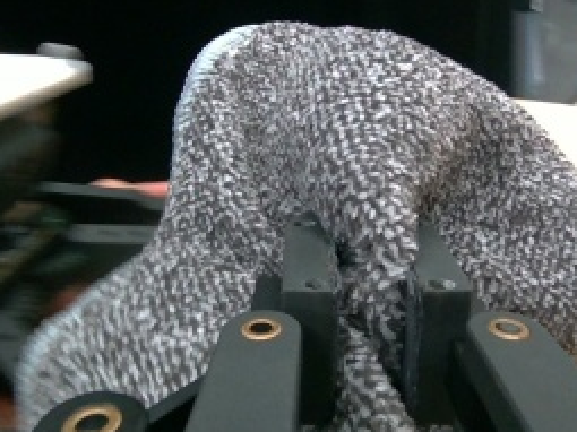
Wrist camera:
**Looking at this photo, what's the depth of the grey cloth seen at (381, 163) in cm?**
9.4 centimeters

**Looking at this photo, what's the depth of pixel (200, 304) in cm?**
9.5 centimeters

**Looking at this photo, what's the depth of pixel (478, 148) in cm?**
12.6 centimeters

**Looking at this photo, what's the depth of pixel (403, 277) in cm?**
8.5 centimeters

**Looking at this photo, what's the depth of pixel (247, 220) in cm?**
10.9 centimeters

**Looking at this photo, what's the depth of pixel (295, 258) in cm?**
8.7 centimeters

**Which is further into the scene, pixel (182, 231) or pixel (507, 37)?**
pixel (507, 37)

